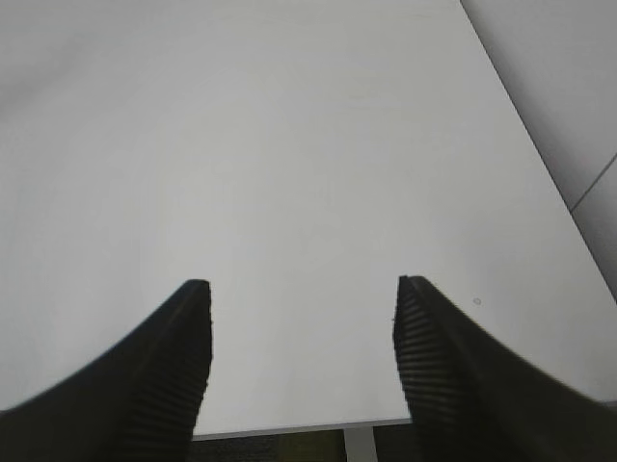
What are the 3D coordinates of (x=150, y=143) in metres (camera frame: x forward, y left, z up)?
(0.479, 0.162, 0.070)

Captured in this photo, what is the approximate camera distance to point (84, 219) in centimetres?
41.9

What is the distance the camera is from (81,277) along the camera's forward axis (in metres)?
0.385

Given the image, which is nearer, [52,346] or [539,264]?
[52,346]

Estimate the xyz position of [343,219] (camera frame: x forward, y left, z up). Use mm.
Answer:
(436, -30, -6)

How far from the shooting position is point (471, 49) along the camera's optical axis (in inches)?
24.18

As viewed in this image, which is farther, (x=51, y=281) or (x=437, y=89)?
(x=437, y=89)

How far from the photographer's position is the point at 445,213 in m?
0.448

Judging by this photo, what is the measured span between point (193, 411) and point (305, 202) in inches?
13.67

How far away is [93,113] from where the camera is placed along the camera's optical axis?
1.647ft

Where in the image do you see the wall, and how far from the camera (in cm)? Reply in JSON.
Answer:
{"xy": [569, 86], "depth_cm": 48.0}

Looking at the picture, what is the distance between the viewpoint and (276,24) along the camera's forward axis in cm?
62.3

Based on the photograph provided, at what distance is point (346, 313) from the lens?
0.380 meters

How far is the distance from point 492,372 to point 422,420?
0.031 metres

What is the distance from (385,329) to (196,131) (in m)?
0.279

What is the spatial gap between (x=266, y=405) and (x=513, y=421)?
29.8 centimetres

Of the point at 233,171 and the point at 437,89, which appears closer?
the point at 233,171

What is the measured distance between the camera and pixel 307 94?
54.1 cm
